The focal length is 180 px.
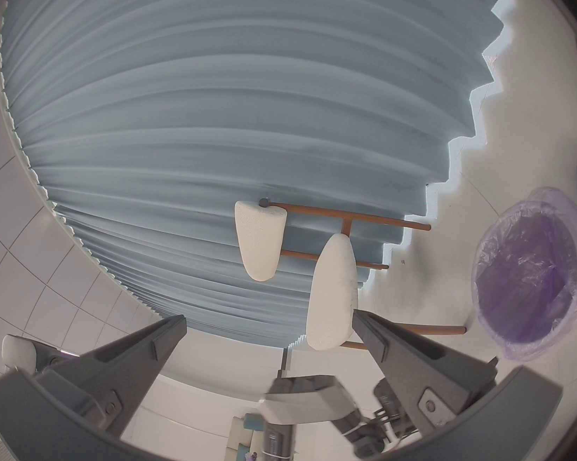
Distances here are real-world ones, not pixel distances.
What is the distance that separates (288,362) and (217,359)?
4.682 ft

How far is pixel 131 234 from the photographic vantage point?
950 millimetres

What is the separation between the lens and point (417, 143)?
1.732ft

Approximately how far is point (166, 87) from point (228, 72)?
0.244 metres

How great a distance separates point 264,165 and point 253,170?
42mm

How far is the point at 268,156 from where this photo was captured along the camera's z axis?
636 millimetres

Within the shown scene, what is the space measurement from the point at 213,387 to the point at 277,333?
2053 mm

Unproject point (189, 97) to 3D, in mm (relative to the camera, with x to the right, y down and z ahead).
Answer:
(-319, -444, 466)

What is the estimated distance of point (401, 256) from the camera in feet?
2.767

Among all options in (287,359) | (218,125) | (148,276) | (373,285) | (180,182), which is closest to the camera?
(218,125)

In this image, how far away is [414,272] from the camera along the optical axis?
0.730 meters

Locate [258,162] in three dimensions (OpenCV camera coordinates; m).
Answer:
(-0.107, -0.248, 0.635)

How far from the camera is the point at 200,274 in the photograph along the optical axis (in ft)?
4.231

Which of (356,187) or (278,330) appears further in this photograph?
(278,330)

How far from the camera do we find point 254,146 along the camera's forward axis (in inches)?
24.39

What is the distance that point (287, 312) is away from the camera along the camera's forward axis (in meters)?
1.702

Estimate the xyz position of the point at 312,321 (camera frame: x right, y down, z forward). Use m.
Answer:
(0.098, 0.349, 0.661)

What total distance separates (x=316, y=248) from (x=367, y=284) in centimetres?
48.4

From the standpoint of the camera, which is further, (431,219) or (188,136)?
(431,219)

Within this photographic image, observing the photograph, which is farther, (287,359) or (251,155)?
(287,359)

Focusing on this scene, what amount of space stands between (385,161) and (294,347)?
3361 millimetres

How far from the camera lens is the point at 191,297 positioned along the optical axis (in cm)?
171.8

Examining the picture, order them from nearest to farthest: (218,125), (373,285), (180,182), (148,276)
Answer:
(218,125)
(180,182)
(373,285)
(148,276)
